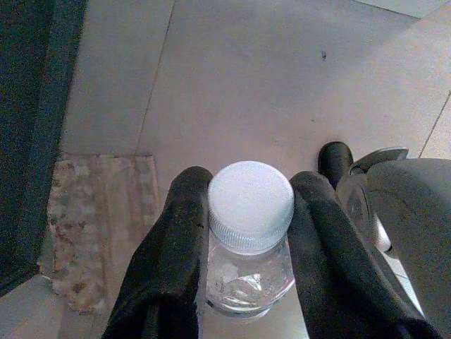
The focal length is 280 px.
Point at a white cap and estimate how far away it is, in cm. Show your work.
Location: (251, 195)
Edges: (251, 161), (251, 253)
Size in the image = 253 - 161 = 92 px
Actual size: about 2.9 cm
Distance = focal length * actual size / size in the image = 280 * 2.9 / 92 = 8.8 cm
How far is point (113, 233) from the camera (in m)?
0.70
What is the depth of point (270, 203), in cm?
8.4
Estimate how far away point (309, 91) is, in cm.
59.0
